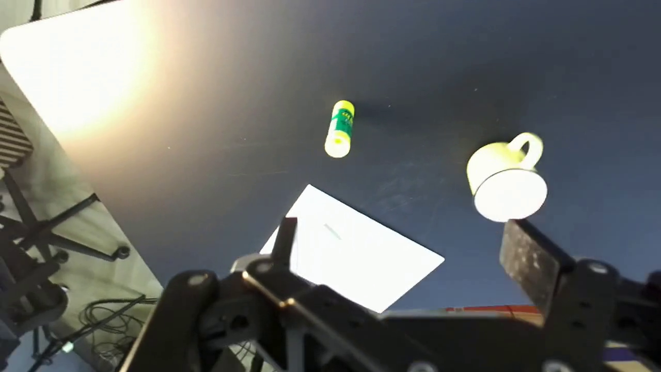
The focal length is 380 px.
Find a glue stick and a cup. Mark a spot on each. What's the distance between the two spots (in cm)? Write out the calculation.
Glue stick: at (338, 138), depth: about 47.8 cm
Cup: at (508, 186), depth: about 51.6 cm
Offset across the image: about 24.0 cm
Depth offset = 51.6 - 47.8 = 3.8 cm
Straight-line distance = sqrt(offset across the image^2 + depth offset^2) = sqrt(24.0^2 + 3.8^2) = 24.3 cm
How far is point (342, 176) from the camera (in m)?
0.645
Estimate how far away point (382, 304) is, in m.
0.829
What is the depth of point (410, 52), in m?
0.514
